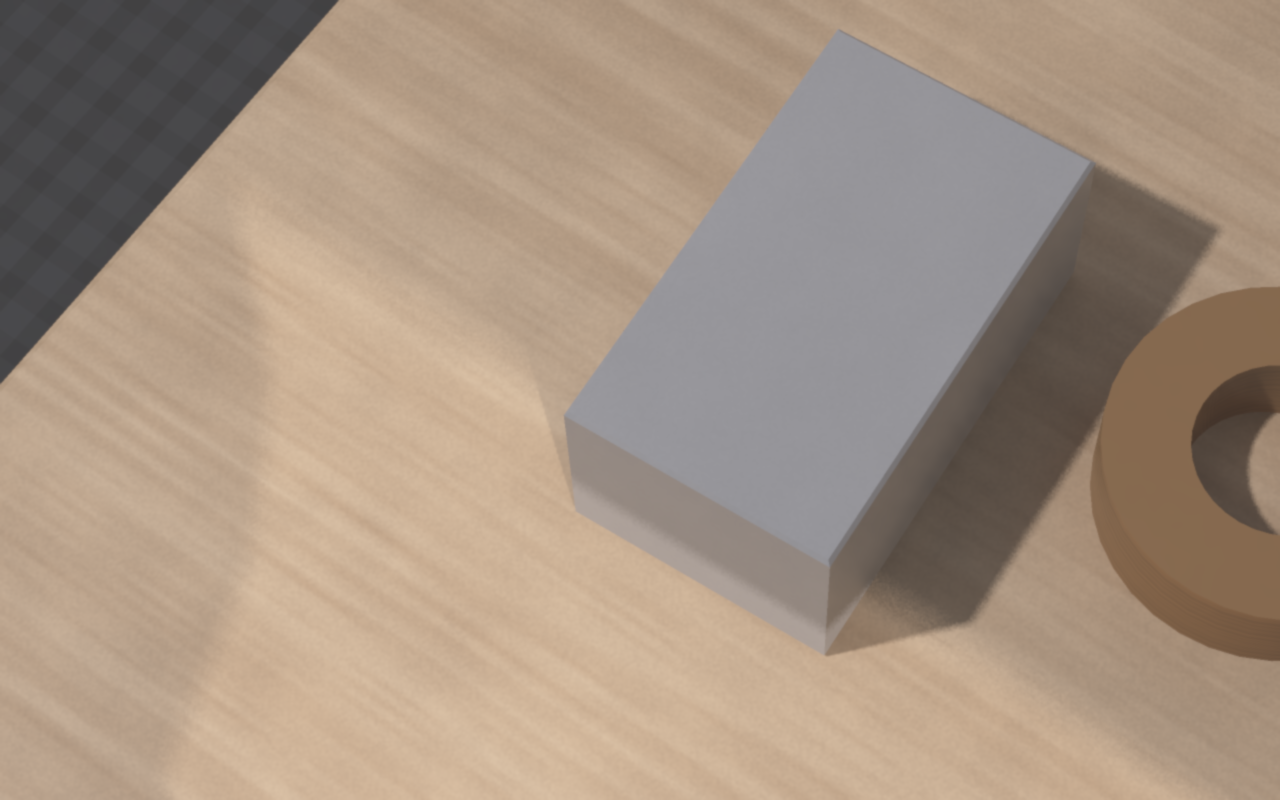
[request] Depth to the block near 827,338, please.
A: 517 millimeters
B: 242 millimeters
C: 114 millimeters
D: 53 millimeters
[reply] A
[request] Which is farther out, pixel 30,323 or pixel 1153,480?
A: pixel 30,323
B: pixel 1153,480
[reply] A
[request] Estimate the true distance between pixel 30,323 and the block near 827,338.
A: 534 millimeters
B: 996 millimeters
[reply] B
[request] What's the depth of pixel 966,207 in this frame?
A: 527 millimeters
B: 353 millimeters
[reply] A
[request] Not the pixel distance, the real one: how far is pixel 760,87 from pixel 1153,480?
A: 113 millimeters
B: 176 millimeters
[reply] A
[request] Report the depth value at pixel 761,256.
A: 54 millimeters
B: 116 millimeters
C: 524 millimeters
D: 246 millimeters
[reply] C
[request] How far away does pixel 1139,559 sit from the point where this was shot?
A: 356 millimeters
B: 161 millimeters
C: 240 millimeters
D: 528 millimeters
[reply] D
